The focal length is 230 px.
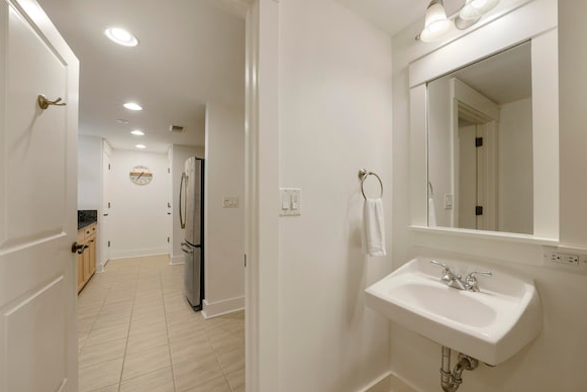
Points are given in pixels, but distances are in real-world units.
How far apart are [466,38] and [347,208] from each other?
1.13 m

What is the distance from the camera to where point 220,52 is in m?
1.75

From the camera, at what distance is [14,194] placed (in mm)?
888

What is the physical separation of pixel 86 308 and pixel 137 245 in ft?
9.00

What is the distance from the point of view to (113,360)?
6.06 feet

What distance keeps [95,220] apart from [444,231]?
517 cm

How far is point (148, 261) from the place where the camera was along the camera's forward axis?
4.87m

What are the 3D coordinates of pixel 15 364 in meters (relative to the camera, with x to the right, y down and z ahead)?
(-1.04, 0.63, 0.90)

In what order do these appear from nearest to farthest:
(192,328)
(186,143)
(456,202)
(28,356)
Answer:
(28,356) < (456,202) < (192,328) < (186,143)

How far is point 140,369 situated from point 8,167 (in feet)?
5.47

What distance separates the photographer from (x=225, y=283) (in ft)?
8.71

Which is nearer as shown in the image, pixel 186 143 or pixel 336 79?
pixel 336 79

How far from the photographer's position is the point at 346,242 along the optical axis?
4.34ft

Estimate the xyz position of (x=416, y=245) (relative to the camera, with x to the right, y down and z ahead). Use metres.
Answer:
(0.80, 0.31, 1.42)

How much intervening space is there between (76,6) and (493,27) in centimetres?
227

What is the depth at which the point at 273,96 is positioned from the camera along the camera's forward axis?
1043 mm

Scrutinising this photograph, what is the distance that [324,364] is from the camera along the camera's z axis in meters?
1.22

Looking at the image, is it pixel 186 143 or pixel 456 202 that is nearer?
pixel 456 202

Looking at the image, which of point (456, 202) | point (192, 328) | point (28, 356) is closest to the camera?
point (28, 356)

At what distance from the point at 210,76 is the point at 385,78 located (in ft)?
4.92

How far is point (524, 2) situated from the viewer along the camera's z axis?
997mm

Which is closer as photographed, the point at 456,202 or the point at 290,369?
the point at 290,369

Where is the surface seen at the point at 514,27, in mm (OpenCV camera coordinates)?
(1048, -792, 1033)
